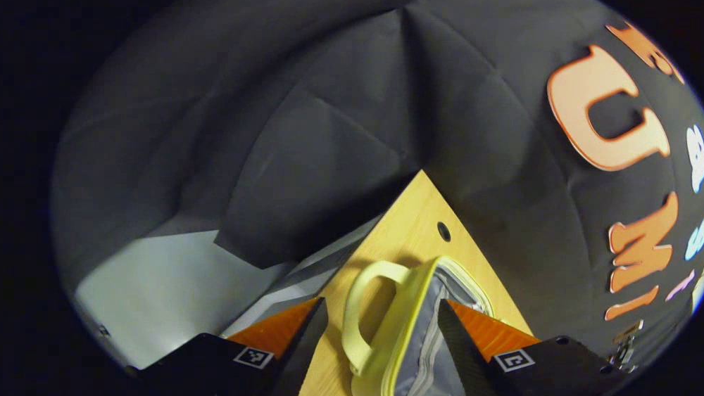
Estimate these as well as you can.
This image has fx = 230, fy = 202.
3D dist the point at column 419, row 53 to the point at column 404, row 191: 16 in
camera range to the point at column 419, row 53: 17 in
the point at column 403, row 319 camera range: 8 in
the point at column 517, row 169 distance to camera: 18 in
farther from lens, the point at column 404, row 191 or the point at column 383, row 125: the point at column 383, row 125
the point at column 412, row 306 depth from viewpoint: 8 in
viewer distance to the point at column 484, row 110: 18 in
